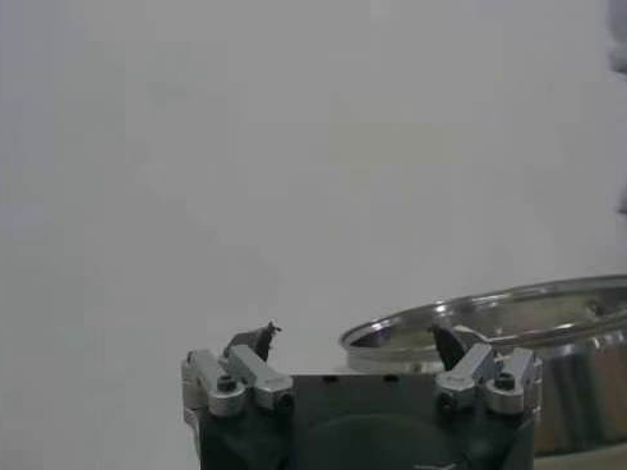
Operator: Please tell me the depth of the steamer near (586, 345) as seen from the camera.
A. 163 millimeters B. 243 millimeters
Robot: B
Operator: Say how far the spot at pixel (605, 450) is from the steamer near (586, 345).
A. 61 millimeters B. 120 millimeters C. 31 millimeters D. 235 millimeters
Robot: A
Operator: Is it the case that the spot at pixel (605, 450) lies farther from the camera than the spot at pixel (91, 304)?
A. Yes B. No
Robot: B
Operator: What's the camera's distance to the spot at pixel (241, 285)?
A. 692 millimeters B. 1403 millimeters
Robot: A
